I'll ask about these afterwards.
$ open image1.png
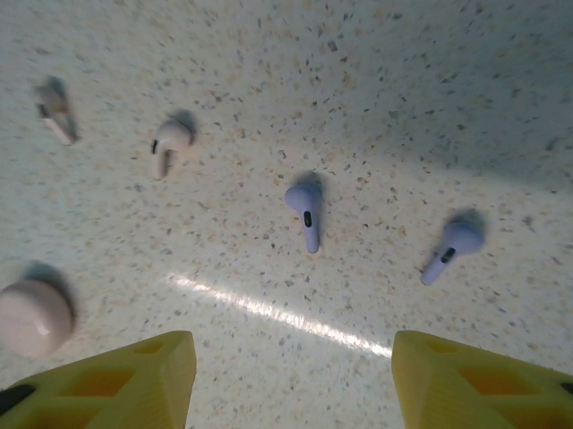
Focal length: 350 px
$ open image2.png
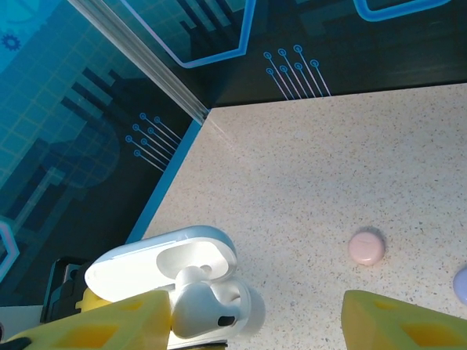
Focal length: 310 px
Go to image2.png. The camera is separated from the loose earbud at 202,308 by 4.0 inches.
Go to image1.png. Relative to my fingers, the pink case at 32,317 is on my left.
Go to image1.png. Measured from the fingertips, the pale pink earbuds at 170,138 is 4.7 inches away.
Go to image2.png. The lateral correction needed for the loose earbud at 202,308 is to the left.
